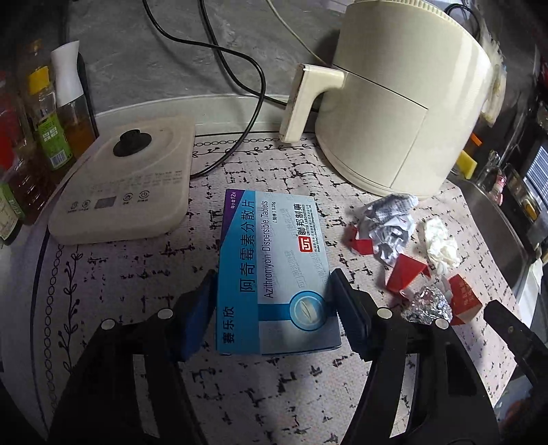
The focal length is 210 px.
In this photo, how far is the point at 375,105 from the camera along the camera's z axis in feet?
0.59

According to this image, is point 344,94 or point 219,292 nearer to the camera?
point 219,292

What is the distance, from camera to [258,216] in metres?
0.13

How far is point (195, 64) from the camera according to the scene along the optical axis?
10.08 inches

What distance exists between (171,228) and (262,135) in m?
0.22

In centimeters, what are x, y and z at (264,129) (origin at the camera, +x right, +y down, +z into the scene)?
(-1.6, -15.5, 34.0)

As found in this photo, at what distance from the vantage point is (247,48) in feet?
0.84

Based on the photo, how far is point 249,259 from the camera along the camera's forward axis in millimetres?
113

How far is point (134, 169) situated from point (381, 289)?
0.28 metres

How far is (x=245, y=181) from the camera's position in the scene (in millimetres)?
240

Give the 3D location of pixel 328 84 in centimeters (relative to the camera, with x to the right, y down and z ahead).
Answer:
(6.5, -16.1, 20.8)

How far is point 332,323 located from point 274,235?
61mm

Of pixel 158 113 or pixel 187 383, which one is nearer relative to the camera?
pixel 187 383

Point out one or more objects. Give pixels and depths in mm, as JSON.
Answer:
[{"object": "foil ball", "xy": [427, 305], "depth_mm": 122}, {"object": "medicine box", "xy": [274, 274], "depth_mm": 110}]

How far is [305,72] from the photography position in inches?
7.72

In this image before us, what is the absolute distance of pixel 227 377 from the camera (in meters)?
0.11

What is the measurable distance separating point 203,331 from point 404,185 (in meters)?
0.26

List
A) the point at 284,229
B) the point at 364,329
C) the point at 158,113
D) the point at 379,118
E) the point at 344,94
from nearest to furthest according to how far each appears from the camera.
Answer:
the point at 364,329, the point at 284,229, the point at 379,118, the point at 344,94, the point at 158,113
